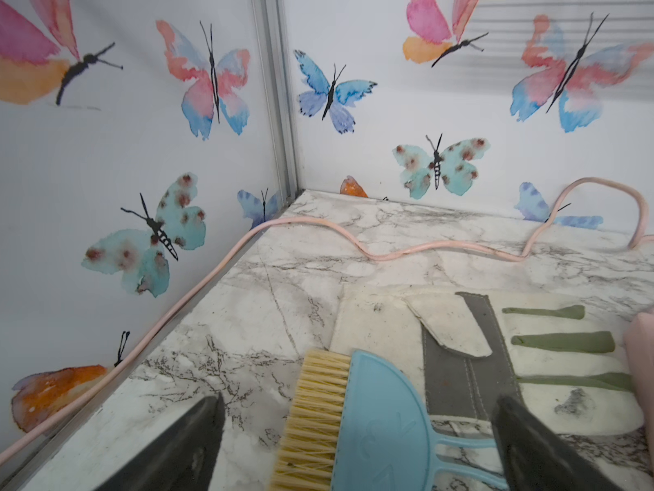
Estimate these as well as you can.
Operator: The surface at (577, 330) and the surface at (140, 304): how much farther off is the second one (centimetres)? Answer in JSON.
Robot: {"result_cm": 11}
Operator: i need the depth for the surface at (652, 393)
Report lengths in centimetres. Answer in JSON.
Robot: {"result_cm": 18}
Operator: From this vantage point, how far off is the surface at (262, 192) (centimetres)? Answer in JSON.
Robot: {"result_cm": 53}
